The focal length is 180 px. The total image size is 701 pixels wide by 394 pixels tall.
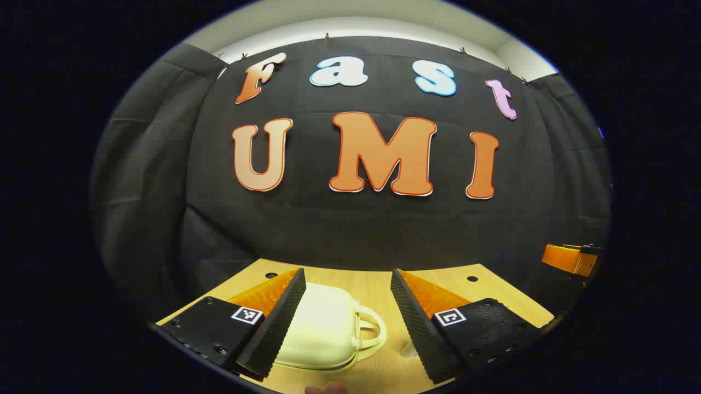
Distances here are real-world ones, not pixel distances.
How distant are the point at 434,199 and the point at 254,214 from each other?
738 millimetres

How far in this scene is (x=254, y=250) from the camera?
2.333 ft

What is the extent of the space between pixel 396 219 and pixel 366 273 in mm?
321

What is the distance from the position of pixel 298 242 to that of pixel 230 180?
0.44 metres

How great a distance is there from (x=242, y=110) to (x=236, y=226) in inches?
24.32

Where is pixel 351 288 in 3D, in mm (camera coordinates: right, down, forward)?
(8, 397, 621)

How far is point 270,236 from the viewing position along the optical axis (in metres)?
0.71

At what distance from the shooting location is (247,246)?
2.312 ft

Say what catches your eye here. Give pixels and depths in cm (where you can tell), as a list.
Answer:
- cream suitcase (322,328)
- wooden table (356,282): 66.4 cm

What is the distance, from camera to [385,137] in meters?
0.58

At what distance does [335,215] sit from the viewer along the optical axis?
0.67 metres

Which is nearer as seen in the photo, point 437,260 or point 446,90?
point 446,90

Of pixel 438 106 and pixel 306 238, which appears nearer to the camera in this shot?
pixel 438 106

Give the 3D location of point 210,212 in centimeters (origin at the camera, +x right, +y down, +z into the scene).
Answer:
(-68.1, 6.4, 66.3)

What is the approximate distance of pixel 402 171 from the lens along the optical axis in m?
0.60

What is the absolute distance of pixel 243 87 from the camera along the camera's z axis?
0.58 meters

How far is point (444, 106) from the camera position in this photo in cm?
50.6
